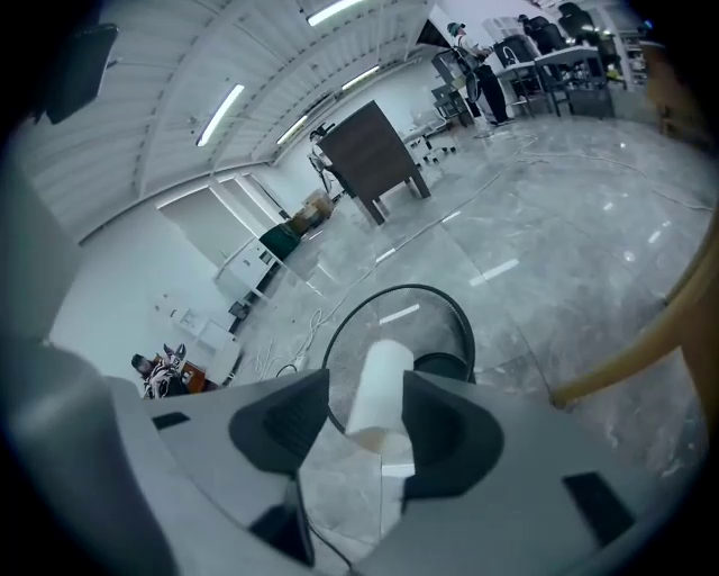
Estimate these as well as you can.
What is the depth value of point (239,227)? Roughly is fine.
~3.1 metres
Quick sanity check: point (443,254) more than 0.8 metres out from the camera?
no
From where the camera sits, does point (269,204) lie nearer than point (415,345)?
no
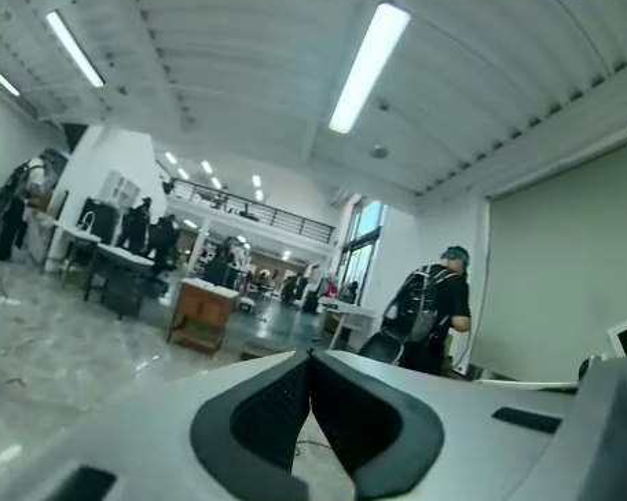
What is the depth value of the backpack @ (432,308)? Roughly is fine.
~1.2 metres
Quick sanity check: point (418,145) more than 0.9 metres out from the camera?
yes
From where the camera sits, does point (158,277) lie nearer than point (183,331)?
no
